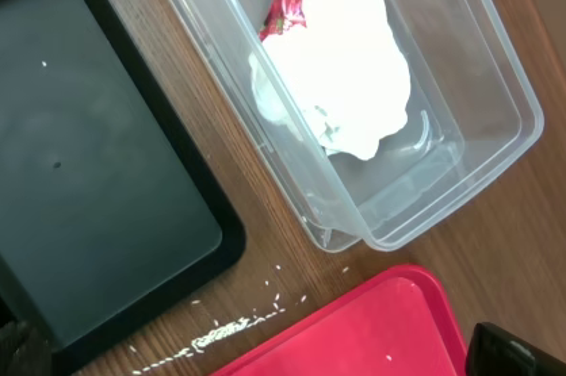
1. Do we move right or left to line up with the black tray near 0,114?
The black tray near 0,114? left.
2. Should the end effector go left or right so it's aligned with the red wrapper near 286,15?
Easy: right.
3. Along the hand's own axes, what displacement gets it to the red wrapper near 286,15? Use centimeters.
Shift 2.4 cm right, 4.3 cm up and 31.7 cm forward.
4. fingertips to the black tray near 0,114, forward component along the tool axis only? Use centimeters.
24.2 cm or so.
